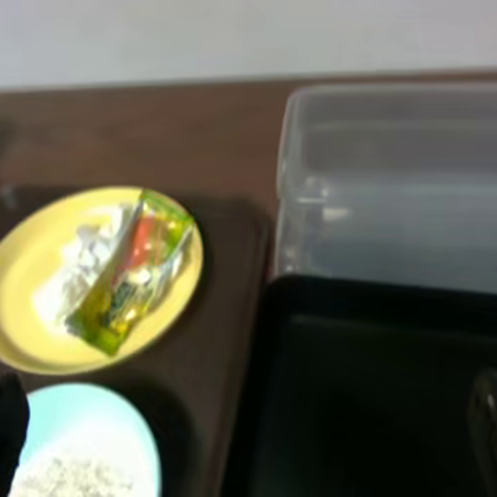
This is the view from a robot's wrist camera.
**Question for the scene: gripper goes 300 millimetres ahead in its facing direction — is the black tray at column 373, row 352 still beyond it? (Y/N)**
N

**Does reaching the black tray at column 373, row 352 mean moving the hand left or right?**
Right

**can u tell if the yellow plate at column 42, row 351 is left or right of gripper**
Left

**How far must you still advance to be level with the yellow plate?**
Roughly 197 millimetres

